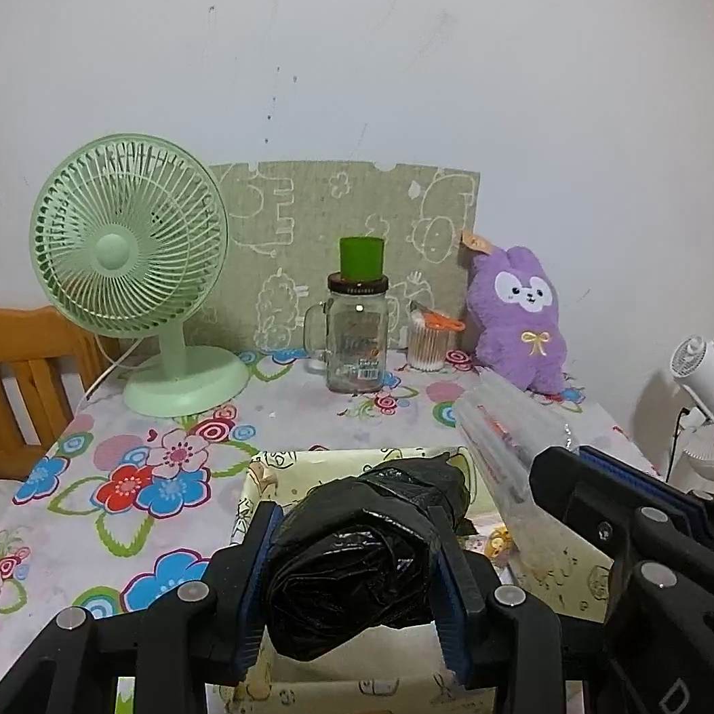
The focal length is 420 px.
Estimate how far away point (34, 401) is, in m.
0.612
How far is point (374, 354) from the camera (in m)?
0.497
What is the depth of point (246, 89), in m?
0.433
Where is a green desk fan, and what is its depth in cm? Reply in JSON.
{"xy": [133, 285], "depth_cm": 34.8}
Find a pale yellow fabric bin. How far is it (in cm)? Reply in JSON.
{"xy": [364, 692], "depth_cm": 13.0}
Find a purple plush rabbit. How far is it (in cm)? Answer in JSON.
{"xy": [523, 319], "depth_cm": 50.6}
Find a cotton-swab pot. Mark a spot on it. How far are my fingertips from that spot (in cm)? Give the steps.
Where the fingertips would meet: pixel (346, 515), depth ≈ 13.1 cm
Cotton-swab pot: pixel (428, 343), depth ≈ 55.8 cm
Forward = object depth - fingertip depth = 55.8 - 13.1 = 42.7 cm
Right of the fingertips ≈ 11.1 cm
Down from the fingertips ≈ -12.0 cm
Straight-line distance = √(forward² + right² + down²) = √(42.7² + 11.1² + (-12.0)²) = 45.7 cm
